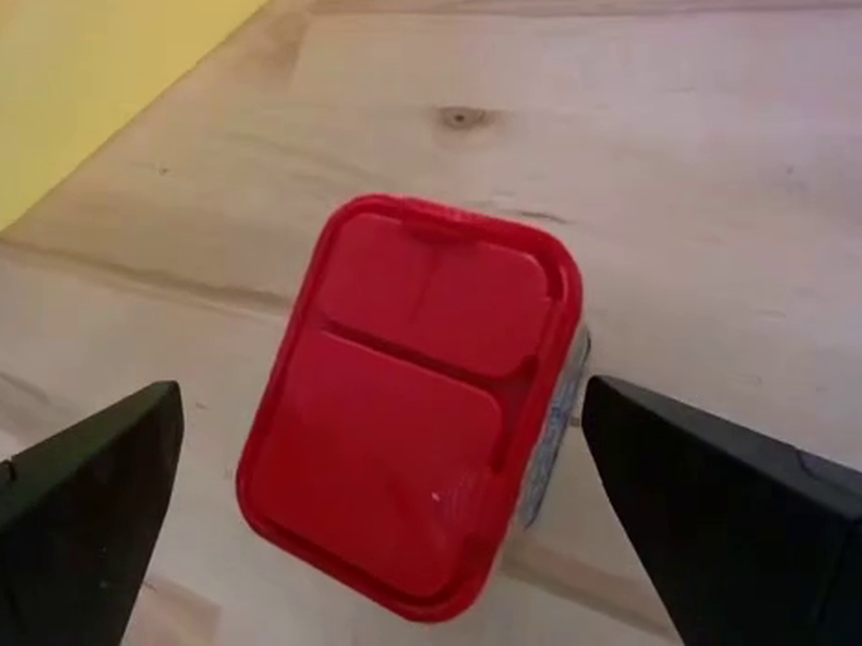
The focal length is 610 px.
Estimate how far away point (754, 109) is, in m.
0.157
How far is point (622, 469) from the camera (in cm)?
9.5
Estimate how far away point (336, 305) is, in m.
0.106
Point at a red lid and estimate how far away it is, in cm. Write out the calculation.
Position in the image: (431, 331)
Endpoints: (343, 581), (473, 215)
Size in pixels = √((473 - 343)² + (581 - 215)²) = 388 px
Physical size ≈ 6.3 cm
Depth = focal length × physical size / size in pixels = 610 × 6.3 / 388 = 9.9 cm
